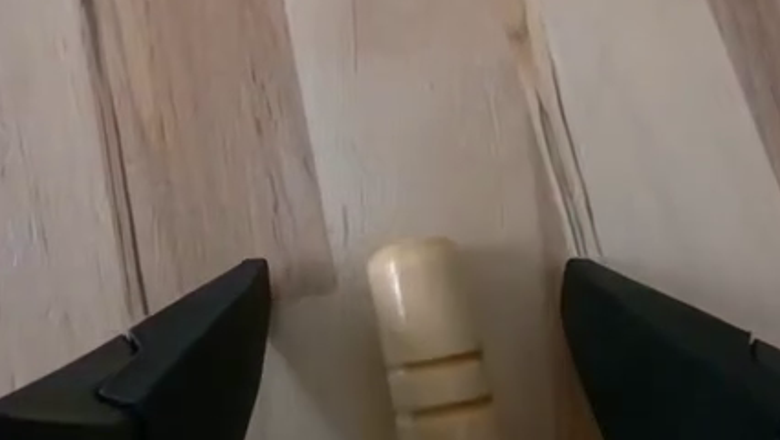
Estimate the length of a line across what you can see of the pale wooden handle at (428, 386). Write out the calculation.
Actual span: about 1.5 cm
Edges: (393, 393), (485, 376)
Apparent span = sqrt((485 - 393)^2 + (393 - 376)^2) = 94 px
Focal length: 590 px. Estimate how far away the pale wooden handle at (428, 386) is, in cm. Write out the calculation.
Depth = focal length * actual span / apparent span = 590 * 1.5 / 94 = 9.4 cm
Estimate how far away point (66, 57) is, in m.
0.115
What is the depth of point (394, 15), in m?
0.117
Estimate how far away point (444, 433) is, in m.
0.091
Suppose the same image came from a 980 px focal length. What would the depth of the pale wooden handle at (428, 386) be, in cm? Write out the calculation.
Depth = focal length * actual span / apparent span = 980 * 1.5 / 94 = 15.6 cm
